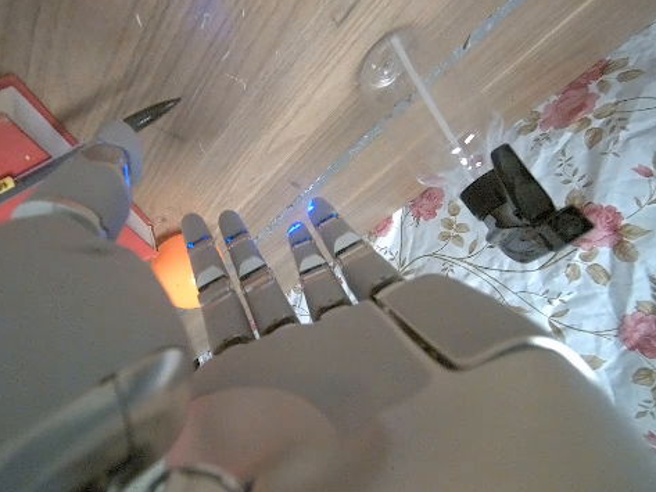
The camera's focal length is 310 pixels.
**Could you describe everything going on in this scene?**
A grey robotic hand with blue lights near its fingertips reaches over a wooden surface, part of which is covered by a white cloth with pink flowers. A clear plastic bottle with a black top lies on its side to the right. On the left there is a red box-like object, a dark pointed tool and something round and orange partly hidden behind the hand.

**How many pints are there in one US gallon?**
There are 8 pints in one US gallon.

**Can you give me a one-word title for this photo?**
Reaching

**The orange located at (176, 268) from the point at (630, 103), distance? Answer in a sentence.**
The point at (630, 103) lies at a distance from the orange located at (176, 268) of about 56.4 cm.

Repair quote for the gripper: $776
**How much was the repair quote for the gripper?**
$776

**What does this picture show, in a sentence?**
It shows a robotic hand above a wooden table with a floral cloth, a clear bottle with a black top, and a few red and orange items.

